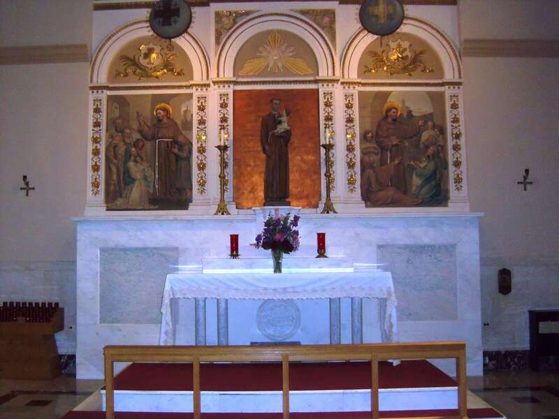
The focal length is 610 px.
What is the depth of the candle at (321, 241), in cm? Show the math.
Edge pixels: (321, 232), (321, 250)
True size ≈ 20.9 cm
Size in the image = 250 - 232 = 18 px
Depth = focal length * true size / size in the image = 610 * 20.9 / 18 = 708.3 cm
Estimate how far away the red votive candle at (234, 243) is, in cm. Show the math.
Edge pixels: (234, 234), (234, 256)
True size ≈ 25.6 cm
Size in the image = 256 - 234 = 22 px
Depth = focal length * true size / size in the image = 610 * 25.6 / 22 = 709.8 cm
